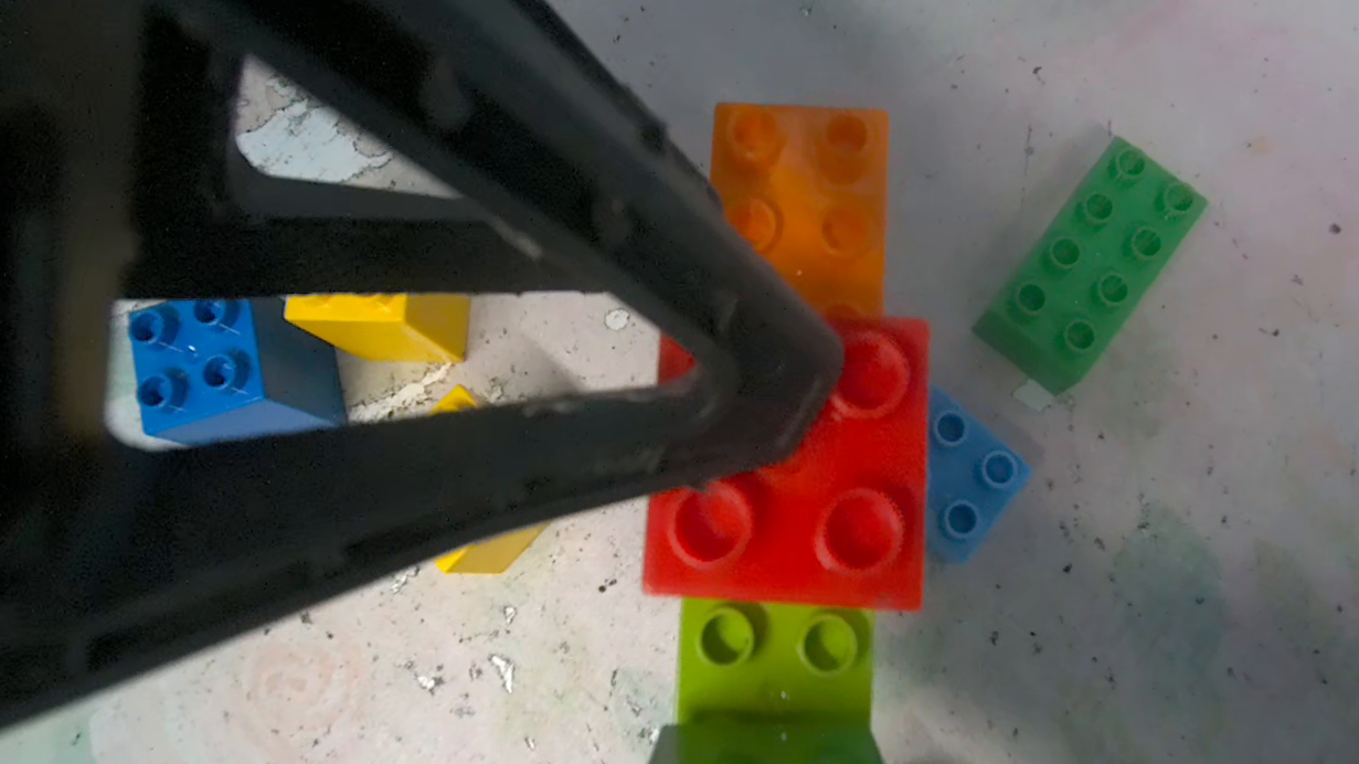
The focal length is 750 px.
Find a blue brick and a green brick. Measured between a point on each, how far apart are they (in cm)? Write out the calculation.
Blue brick: at (234, 377), depth ≈ 19.2 cm
Green brick: at (1051, 321), depth ≈ 21.2 cm
Difference in the image plane ≈ 21.9 cm
Depth difference = 21.2 − 19.2 = 2.0 cm
Straight-line distance = √(difference in the image plane² + depth difference²) = √(21.9² + 2.0²) = 22.0 cm
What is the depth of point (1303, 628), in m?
0.214
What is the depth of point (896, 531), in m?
0.082
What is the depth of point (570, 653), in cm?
21.5
